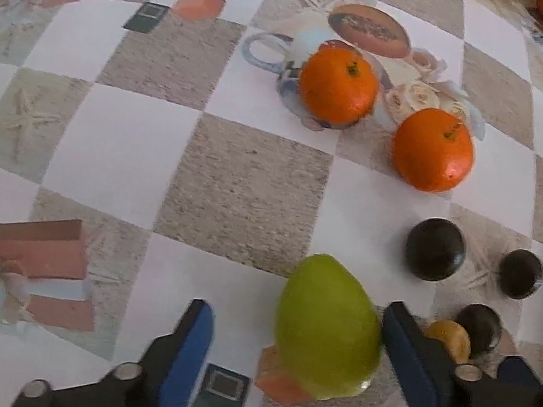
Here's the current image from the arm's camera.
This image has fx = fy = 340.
(1) After a 180-degree roll of the camera about its lens axis, is the green fruit seen at 326,316 pictured to the left or right of the dark fruit seen at 435,242?
Solution: Right.
(2) After rotating the image 180 degrees, does the green fruit seen at 326,316 appear to the left of the dark fruit seen at 435,242?
Solution: No.
